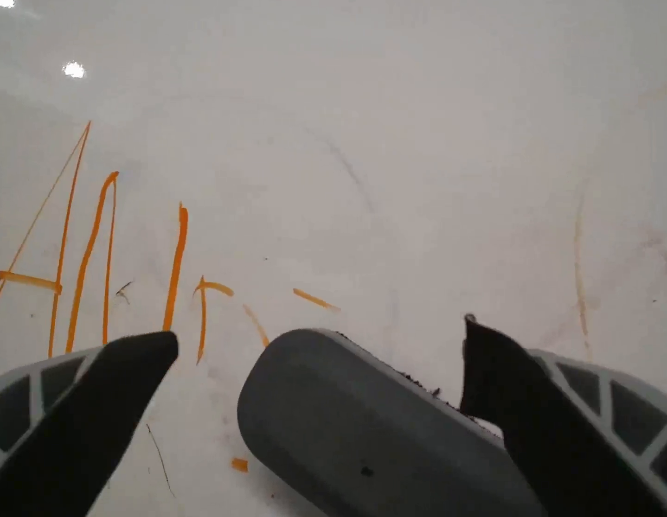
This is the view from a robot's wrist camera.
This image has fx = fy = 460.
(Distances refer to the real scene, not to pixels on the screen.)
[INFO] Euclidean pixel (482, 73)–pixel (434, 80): 20 millimeters.
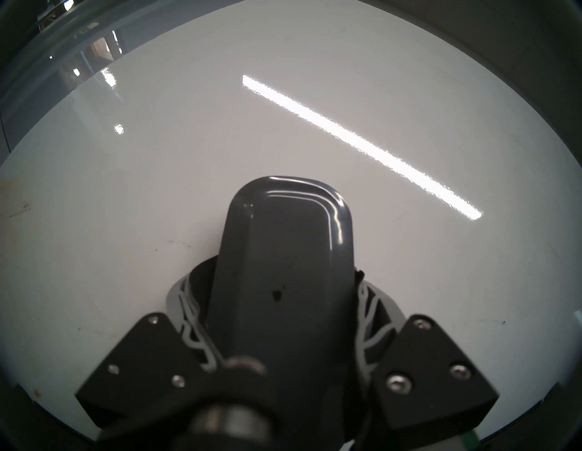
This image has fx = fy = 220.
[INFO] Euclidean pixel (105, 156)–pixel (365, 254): 157 millimeters.
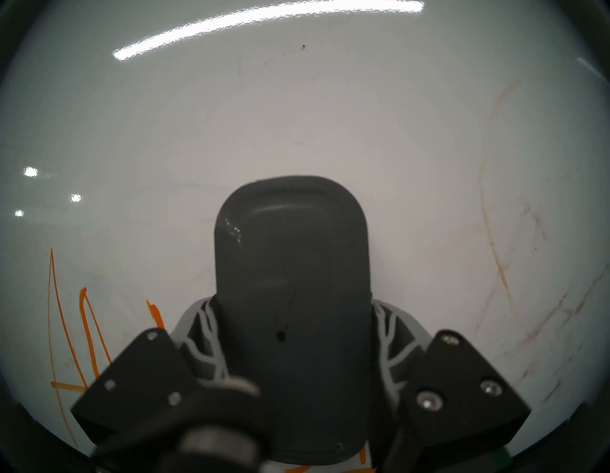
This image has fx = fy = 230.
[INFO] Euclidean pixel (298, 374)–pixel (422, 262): 68 millimeters.
